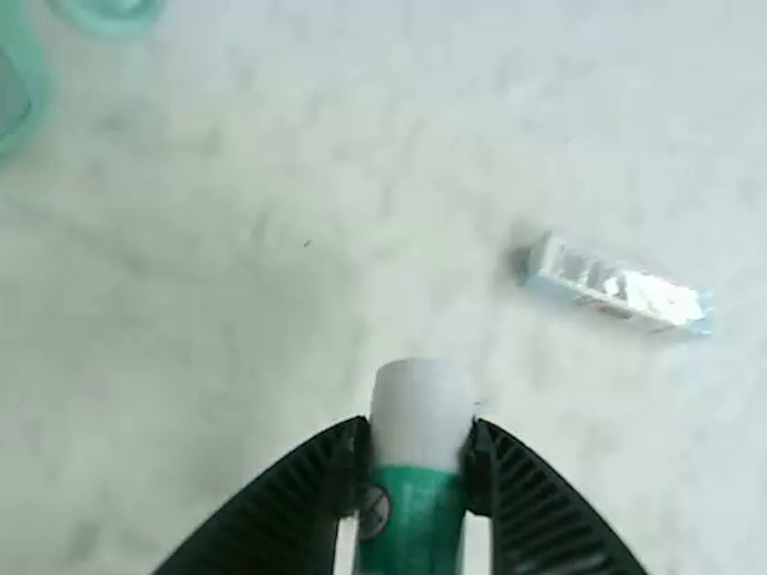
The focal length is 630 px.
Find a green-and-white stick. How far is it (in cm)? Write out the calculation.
Position in the image: (417, 405)
Endpoints: (361, 512), (462, 519)
Span in the image = √((462 - 361)² + (519 - 512)²) = 101 px
Physical span ≈ 1.9 cm
Distance from the camera = focal length · physical span / span in the image = 630 · 1.9 / 101 = 11.9 cm
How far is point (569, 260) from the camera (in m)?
0.208
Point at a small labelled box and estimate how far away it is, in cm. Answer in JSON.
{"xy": [615, 292], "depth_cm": 20.6}
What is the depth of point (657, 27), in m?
0.236
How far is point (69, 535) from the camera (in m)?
0.175
